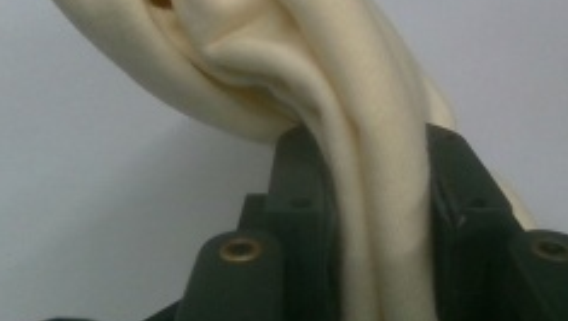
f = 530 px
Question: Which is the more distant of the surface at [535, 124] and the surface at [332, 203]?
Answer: the surface at [535, 124]

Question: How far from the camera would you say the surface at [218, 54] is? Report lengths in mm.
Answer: 94 millimeters

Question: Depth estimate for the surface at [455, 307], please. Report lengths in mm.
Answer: 77 millimeters

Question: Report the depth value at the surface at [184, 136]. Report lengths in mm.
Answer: 231 millimeters

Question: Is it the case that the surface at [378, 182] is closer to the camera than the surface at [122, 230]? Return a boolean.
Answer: true

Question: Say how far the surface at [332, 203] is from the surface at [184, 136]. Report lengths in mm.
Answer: 151 millimeters

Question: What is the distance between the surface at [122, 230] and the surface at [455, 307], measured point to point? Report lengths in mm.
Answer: 154 millimeters

